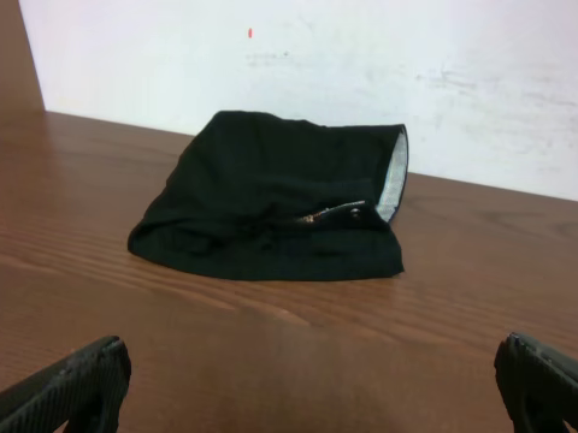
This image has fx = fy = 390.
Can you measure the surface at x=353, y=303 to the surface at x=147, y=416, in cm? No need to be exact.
18 cm
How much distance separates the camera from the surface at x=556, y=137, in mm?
530 mm
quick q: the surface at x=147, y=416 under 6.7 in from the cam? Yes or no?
no
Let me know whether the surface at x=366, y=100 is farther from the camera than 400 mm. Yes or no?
yes
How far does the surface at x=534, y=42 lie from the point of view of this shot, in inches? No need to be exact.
19 in
